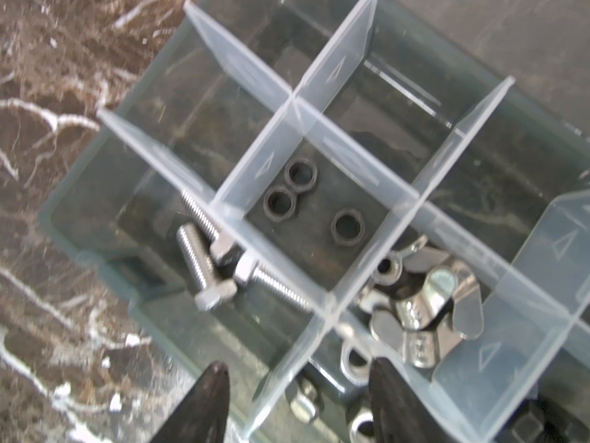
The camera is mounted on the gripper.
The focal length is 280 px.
Question: Test item: indicate whether the screws seen at [203, 269] is located left or right of the gripper.
Answer: left

Question: How far from the camera would you say the divider seen at [303, 352] is?
Answer: 12.4 centimeters

Question: teleop check: sideways distance from claw to the divider seen at [303, 352]?
Answer: 0.3 centimeters right

Question: Would moving the gripper 3 centimeters in its pointing direction leave it still before the screws seen at [203, 269]?
Answer: yes

